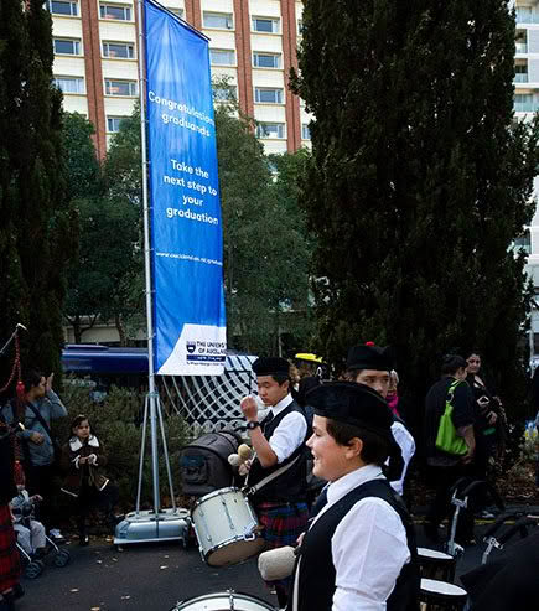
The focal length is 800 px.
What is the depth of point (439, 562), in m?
4.070
